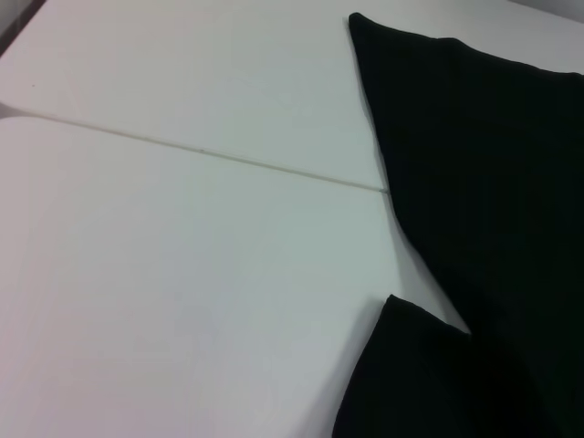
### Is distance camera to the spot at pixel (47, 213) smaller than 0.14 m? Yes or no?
no

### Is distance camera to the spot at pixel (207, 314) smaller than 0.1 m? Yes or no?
no

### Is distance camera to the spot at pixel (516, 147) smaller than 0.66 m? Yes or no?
yes

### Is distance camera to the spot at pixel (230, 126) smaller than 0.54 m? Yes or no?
yes

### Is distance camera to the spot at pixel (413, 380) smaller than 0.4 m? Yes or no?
yes

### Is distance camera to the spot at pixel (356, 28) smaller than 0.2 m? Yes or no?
no

